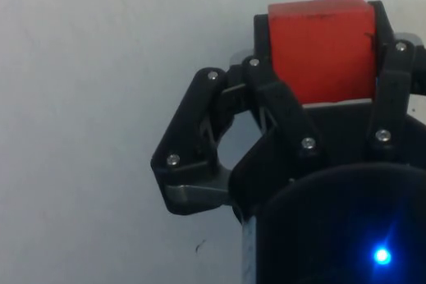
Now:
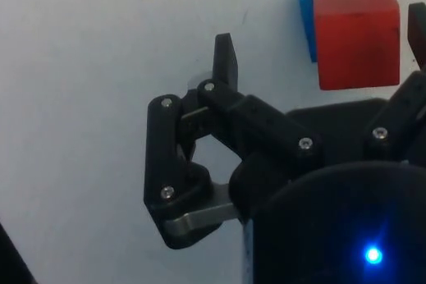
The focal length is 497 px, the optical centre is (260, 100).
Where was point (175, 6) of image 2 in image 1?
[174, 50]
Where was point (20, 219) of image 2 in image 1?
out of view
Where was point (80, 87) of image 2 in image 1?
[72, 135]
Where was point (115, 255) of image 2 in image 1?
out of view
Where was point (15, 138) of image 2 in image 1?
out of view
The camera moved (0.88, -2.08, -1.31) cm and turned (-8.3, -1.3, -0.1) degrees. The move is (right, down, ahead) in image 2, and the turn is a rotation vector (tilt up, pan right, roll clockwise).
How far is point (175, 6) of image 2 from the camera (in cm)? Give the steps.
In image 1: (174, 50)
Lens distortion: small
Corrected for the turn = (174, 50) rotated by (8.3, 1.3, 0.1) degrees = (184, -24)
Shift in y = -24 - 6 = -30 px
Pixels from centre = -24 - 100 = -124 px
Depth = (focal length * move down - pixels from centre * move ahead) / shift = (497 * (-2.08) - (-124) * (-1.31)) / (-30) = (-1033.76 - 162.44) / (-30) = -1196.2 / (-30) = 39.9 cm
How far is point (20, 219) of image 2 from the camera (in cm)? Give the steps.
In image 1: out of view, so can't triangulate
Depth by eye ~ 50.3 cm
